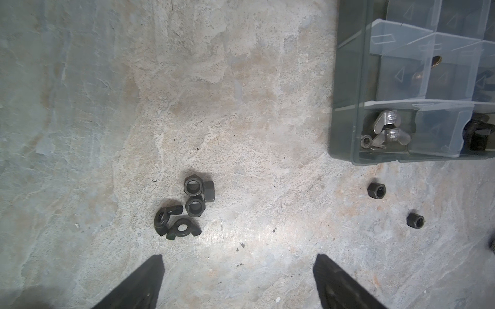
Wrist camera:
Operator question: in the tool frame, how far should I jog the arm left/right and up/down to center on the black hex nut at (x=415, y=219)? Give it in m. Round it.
0.29 to the right, then 0.11 down
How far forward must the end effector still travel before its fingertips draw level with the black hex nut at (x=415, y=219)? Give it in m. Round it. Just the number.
0.15
